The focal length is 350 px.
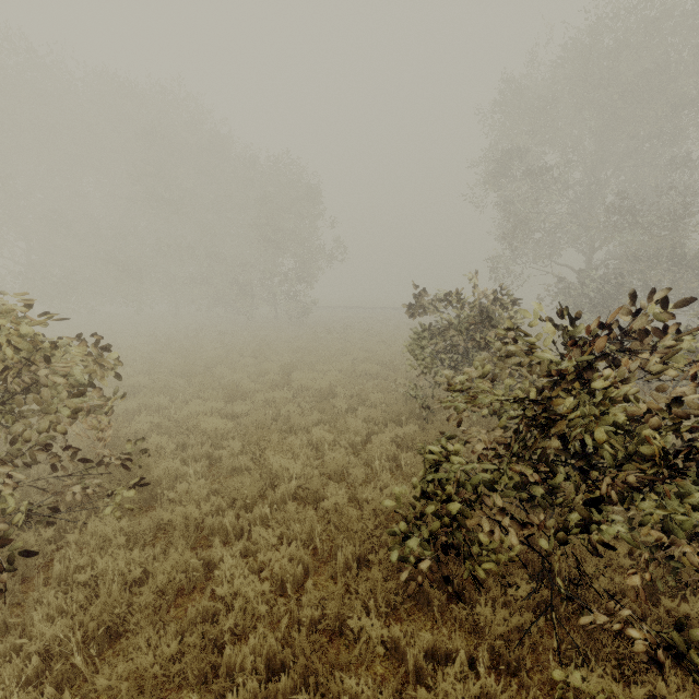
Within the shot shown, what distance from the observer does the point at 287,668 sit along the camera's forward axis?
3.16 m

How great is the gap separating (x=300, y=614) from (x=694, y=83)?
25.0 metres

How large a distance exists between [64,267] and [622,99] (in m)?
34.7

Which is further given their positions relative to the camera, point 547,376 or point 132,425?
point 132,425

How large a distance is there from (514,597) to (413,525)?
1.33 m

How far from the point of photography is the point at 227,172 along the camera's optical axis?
2339cm

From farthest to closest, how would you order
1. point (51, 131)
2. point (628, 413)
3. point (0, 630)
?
point (51, 131), point (0, 630), point (628, 413)

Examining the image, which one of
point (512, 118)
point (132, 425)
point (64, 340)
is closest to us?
point (64, 340)

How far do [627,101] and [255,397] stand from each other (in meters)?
22.9

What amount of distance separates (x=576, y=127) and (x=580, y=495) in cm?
2623

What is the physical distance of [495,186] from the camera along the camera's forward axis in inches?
703

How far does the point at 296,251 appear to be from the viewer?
2580 cm

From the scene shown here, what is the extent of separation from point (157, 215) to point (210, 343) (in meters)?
12.5

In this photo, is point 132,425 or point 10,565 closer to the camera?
point 10,565

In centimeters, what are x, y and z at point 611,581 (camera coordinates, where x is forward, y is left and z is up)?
(414, -310, -275)

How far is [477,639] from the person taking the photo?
3555 mm

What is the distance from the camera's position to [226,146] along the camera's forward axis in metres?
27.0

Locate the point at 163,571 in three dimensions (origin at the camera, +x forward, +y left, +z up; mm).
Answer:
(3795, 2022, -2413)

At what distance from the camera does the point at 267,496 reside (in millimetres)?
5422

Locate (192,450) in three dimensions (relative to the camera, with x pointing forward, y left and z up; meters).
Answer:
(6.80, 3.05, -1.97)

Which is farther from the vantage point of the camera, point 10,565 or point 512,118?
point 512,118

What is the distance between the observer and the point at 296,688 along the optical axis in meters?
3.01

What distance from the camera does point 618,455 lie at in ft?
10.1
